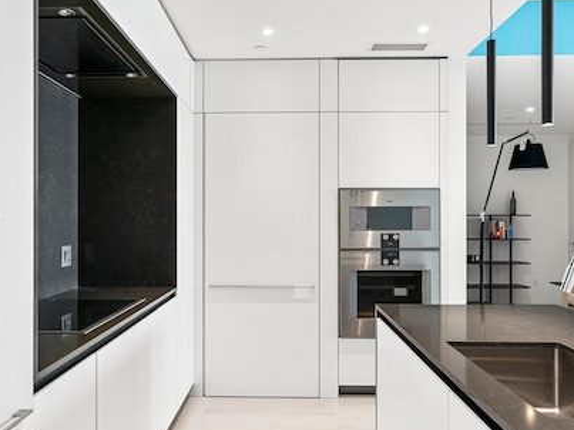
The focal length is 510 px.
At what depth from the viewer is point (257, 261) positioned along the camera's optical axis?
12.3 feet

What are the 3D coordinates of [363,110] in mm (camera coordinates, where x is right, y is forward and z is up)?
(562, 3773, 769)

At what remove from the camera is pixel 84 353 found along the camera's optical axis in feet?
5.22

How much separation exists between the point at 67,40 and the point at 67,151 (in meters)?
0.96

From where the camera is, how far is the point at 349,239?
3787 millimetres

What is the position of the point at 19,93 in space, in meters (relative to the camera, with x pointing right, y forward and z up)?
(-0.63, 1.19, 0.29)

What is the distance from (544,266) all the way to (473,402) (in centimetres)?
683

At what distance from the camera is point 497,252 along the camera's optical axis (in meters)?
7.19

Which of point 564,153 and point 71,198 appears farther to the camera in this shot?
point 564,153

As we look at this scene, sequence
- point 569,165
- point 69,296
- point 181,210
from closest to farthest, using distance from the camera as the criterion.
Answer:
point 69,296 → point 181,210 → point 569,165

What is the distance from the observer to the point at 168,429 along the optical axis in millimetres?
2978

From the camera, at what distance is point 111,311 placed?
2251 mm

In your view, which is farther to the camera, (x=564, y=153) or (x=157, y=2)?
(x=564, y=153)

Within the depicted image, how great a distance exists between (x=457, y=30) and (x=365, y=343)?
7.34 ft

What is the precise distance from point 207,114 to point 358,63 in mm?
1173

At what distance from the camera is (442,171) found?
3784 millimetres

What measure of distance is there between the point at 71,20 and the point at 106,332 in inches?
45.3

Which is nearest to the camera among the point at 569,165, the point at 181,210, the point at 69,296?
the point at 69,296

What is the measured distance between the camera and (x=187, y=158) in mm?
3473

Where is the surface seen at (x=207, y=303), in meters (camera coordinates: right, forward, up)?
(-0.59, 3.75, -0.66)

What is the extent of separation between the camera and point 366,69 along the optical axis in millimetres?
3779

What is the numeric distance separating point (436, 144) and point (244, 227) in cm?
153
